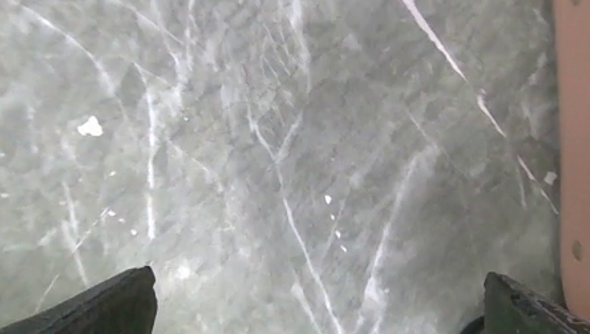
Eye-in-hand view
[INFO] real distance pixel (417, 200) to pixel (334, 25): 0.11 m
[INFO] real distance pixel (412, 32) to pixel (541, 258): 0.15 m
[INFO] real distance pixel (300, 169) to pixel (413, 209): 0.07 m
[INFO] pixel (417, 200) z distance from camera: 0.32 m
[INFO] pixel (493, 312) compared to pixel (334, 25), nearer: pixel (493, 312)
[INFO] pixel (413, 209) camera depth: 0.32 m
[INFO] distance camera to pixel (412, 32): 0.32 m
